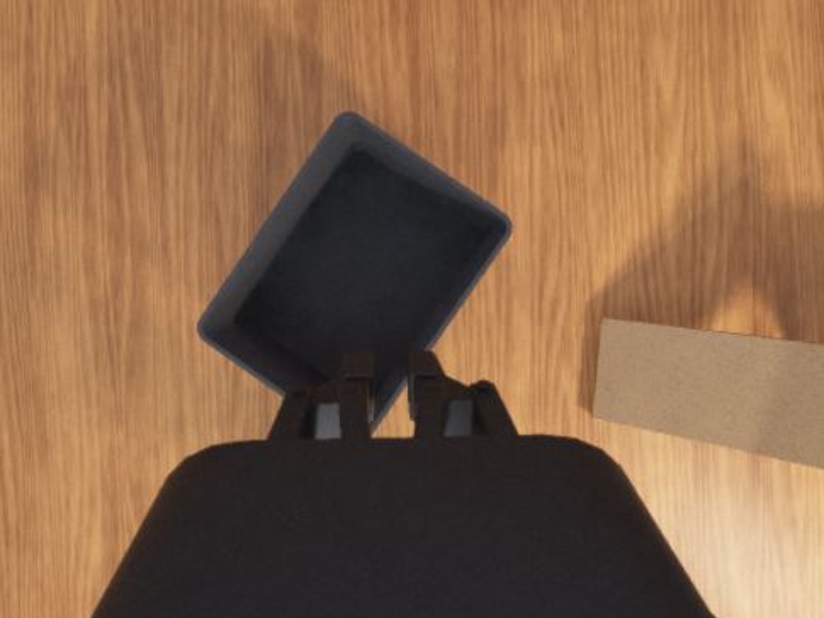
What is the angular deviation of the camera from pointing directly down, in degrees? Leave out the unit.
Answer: 4
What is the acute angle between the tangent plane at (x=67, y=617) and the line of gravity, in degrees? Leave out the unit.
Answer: 90
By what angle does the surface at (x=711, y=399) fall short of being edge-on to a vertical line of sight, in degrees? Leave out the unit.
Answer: 60
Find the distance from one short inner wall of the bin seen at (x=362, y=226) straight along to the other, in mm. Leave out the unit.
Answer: 159
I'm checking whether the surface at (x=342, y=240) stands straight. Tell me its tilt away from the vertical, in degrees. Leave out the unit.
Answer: 90
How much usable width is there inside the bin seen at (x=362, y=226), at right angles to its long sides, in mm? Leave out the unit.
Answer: 119
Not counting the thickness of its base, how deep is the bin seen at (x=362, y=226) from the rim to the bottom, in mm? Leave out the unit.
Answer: 85
